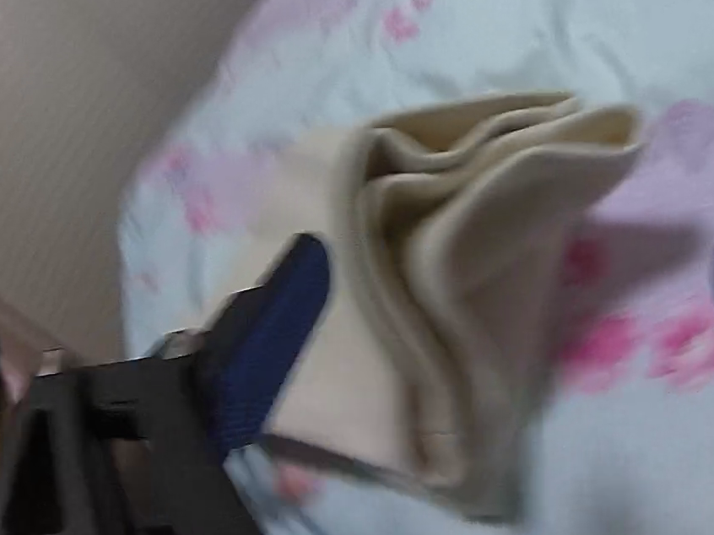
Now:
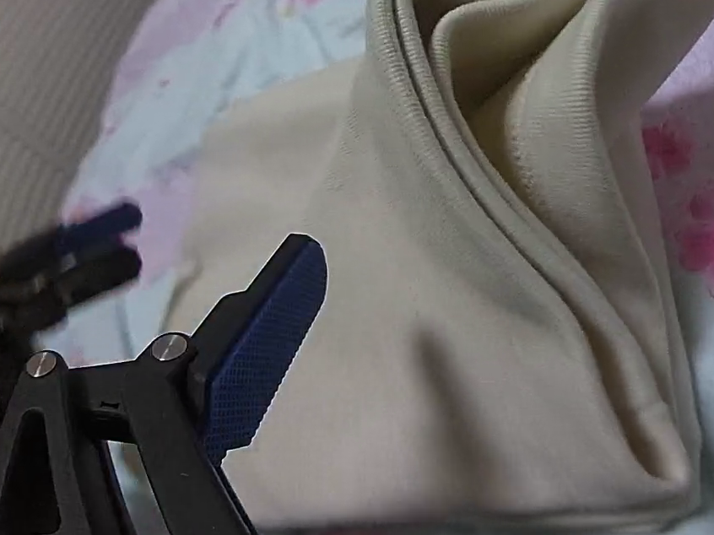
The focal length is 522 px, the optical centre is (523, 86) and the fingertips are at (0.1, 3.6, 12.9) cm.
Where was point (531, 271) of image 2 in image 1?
[395, 339]
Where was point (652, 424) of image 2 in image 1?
[443, 443]
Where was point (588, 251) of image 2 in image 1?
[446, 335]
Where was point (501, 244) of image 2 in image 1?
[381, 321]
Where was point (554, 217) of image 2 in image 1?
[426, 311]
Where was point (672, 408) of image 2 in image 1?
[470, 440]
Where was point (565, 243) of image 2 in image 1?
[430, 327]
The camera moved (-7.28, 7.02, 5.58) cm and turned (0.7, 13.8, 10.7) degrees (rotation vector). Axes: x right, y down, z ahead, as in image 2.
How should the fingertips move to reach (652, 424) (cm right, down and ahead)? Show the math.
In image 1: (443, 443)
Lens distortion: too large to triangulate
Estimated depth ≈ 12.2 cm
Right of the camera ≈ 3.7 cm
Down from the camera ≈ 9.6 cm
Offset = (right, down, depth) − fingertips = (3.7, 9.6, 12.2) − (0.1, 3.6, 12.9) = (3.6, 6.0, -0.7) cm
Between the fingers? no
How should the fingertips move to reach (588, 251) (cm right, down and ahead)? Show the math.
In image 1: (446, 335)
Lens distortion: large, but it mostly cancels out here
Without the rotation = (446, 335) rotated by (-0.7, -13.8, -10.7) degrees = (363, 380)
Parallax in x = 363 − 588 = -225 px
Pixels from centre = 363 − 523 = -160 px
Depth = (focal length × move right − pixels from centre × move ahead) / parallax = (522 × (-7.28) − (-160) × 5.58) / (-225) = (-3800.16 − (-892.8)) / (-225) = -2907.36 / (-225) = 12.9 cm
Right of the camera ≈ 1.7 cm
Down from the camera ≈ 4.3 cm
Offset = (right, down, depth) − fingertips = (1.7, 4.3, 12.9) − (0.1, 3.6, 12.9) = (1.6, 0.7, 0.0) cm
Between the fingers? yes
